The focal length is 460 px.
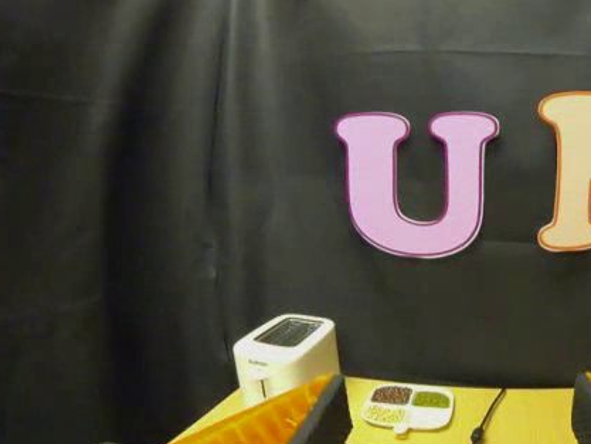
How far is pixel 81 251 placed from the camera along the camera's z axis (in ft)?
2.429

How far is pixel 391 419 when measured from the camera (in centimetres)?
69.6

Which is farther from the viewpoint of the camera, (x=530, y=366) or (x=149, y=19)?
(x=149, y=19)

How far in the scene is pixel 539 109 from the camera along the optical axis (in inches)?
25.59

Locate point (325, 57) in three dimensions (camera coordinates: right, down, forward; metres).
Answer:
(0.043, -0.362, 0.841)

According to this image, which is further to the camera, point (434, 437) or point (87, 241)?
point (87, 241)

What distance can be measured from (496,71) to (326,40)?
348mm

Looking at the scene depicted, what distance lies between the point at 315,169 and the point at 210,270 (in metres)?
0.350

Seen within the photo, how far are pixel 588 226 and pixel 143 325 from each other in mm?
855

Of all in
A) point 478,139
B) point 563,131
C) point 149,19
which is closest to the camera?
point 563,131

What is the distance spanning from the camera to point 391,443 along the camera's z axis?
0.639 meters

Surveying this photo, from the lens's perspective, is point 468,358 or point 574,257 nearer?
point 574,257

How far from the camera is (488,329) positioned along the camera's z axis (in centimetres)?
75.3

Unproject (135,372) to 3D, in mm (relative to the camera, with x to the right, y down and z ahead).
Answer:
(-347, 335, 832)

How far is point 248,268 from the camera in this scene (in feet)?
3.182

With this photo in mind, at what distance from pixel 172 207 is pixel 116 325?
0.962ft

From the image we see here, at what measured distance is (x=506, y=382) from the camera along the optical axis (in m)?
0.751

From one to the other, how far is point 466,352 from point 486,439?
0.215m

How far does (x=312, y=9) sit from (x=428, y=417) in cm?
90.6

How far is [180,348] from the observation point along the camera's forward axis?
36.92 inches

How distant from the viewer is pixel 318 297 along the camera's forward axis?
2.972 ft

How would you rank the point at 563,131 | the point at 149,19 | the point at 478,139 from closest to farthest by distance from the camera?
1. the point at 563,131
2. the point at 478,139
3. the point at 149,19

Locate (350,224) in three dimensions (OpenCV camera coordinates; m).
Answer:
(0.104, 0.006, 0.854)
